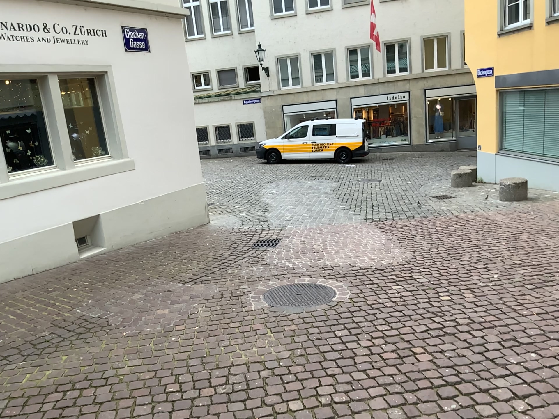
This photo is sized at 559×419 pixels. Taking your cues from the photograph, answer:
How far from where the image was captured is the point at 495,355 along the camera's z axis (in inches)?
118

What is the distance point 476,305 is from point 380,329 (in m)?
0.94

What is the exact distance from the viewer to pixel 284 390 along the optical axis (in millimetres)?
2781

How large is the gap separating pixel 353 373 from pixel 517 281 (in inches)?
91.5

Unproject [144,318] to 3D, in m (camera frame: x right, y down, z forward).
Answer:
(-1.18, 0.98, 4.18)

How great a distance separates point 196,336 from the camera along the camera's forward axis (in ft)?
12.1

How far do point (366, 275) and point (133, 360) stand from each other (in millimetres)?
2589

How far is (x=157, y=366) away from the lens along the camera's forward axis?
3.23 metres

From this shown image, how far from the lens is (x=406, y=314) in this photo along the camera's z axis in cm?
381

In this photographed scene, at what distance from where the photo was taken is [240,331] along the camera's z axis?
3725mm

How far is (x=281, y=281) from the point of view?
4.93m

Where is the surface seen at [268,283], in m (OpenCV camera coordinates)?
(-0.06, 0.78, 4.89)

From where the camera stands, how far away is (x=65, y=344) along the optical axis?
12.3 ft

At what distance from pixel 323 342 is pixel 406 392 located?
0.85 m

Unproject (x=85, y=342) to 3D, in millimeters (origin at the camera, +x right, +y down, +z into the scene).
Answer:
(-1535, 1077, 3752)

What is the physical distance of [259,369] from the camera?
10.1 ft
